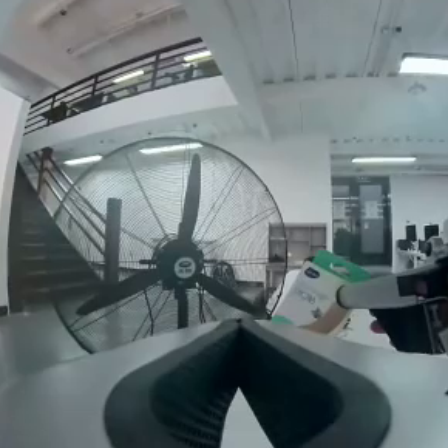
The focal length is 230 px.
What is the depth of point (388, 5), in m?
1.33
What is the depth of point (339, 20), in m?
1.61
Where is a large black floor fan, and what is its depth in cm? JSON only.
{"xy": [184, 260], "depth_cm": 64.6}
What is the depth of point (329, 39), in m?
1.84
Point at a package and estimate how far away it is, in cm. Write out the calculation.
Position in the image: (308, 303)
Opposite edges: (293, 281), (348, 311)
Apparent size = sqrt((348 - 293)^2 + (311 - 281)^2) = 63 px
Physical size: about 7.1 cm
Distance = focal length * physical size / apparent size = 230 * 7.1 / 63 = 25.9 cm
